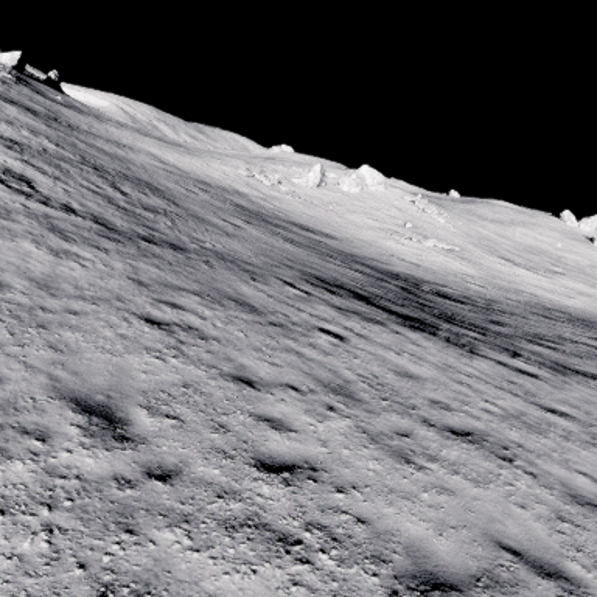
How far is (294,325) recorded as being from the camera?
38.9 feet

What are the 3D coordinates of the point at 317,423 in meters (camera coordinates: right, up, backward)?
(0.35, -1.86, -7.92)

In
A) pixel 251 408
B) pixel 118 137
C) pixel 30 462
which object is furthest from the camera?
pixel 118 137

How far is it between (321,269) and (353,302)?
4.18 meters

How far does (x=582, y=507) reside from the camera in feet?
25.5

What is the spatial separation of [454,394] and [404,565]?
5.86m

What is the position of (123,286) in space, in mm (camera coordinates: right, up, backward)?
(-3472, 312, -10727)

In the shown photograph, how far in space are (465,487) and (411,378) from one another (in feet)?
12.3

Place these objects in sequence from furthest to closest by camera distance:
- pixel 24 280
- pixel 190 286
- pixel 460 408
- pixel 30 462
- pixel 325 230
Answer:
1. pixel 325 230
2. pixel 190 286
3. pixel 460 408
4. pixel 24 280
5. pixel 30 462

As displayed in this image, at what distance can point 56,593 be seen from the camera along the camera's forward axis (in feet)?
14.3

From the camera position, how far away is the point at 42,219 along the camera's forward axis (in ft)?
43.6

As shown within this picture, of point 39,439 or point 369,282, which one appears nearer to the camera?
point 39,439

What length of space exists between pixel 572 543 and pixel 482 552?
5.58 ft

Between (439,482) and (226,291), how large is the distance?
7.13 meters

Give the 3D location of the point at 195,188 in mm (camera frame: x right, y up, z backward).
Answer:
(-6230, 6926, -31286)

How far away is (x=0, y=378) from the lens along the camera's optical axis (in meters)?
6.68

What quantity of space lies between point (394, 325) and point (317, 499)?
9.18 meters

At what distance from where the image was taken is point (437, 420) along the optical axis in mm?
9340

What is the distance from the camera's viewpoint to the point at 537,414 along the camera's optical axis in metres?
11.3

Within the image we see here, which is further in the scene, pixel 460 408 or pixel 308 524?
pixel 460 408

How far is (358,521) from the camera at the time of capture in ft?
19.8

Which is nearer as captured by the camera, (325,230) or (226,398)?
(226,398)

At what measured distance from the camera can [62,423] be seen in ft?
20.5
